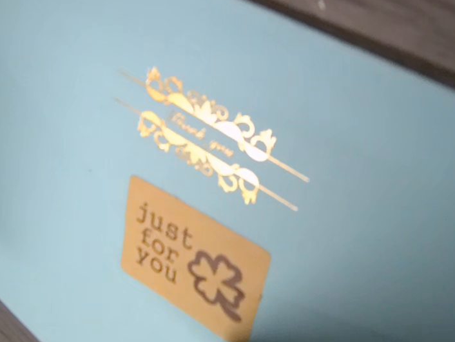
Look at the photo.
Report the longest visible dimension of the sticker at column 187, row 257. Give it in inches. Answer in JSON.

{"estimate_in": 1.3}

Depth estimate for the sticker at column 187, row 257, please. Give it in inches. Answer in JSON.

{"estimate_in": 3.6}

